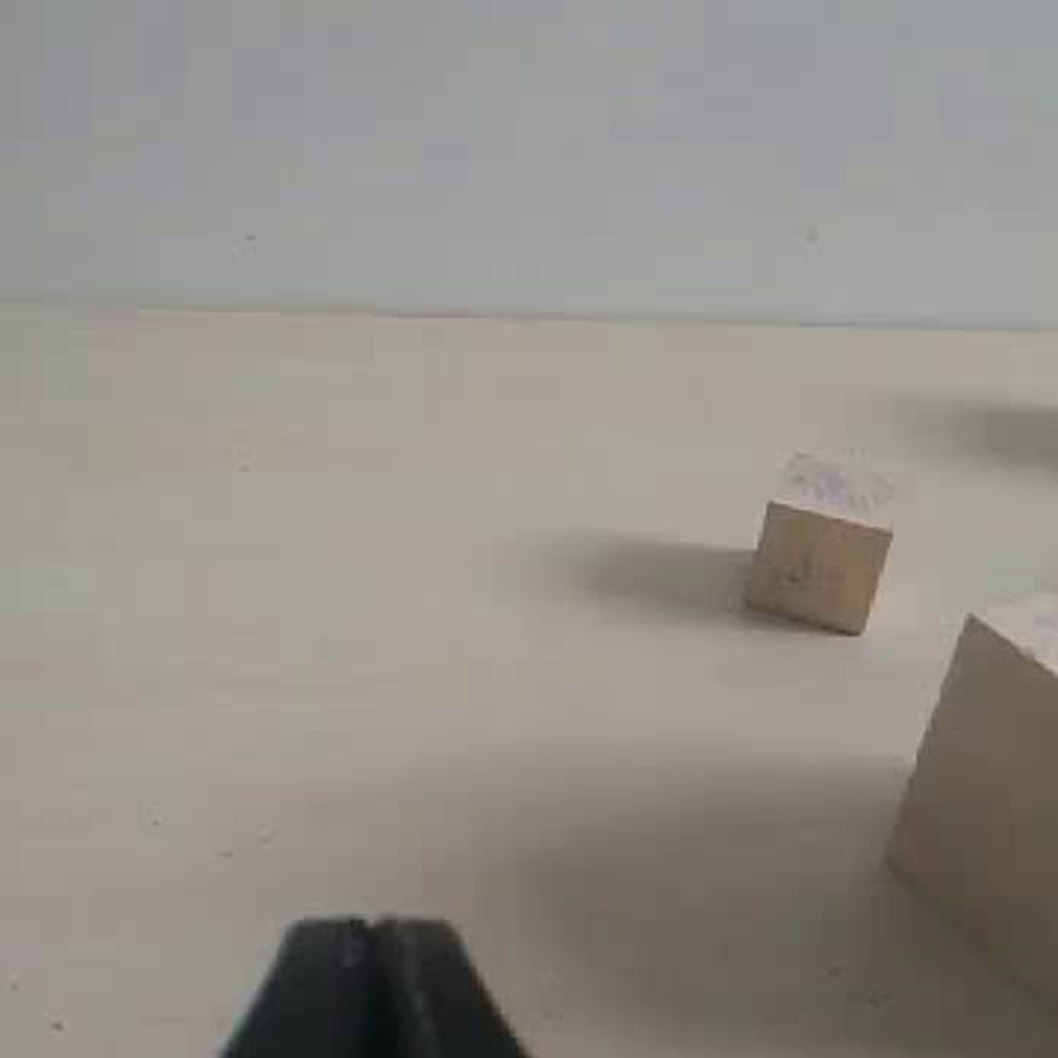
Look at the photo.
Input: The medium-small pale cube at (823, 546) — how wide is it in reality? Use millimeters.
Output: 37 mm or so.
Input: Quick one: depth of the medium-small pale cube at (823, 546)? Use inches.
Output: The camera is 18.1 in from the medium-small pale cube at (823, 546).
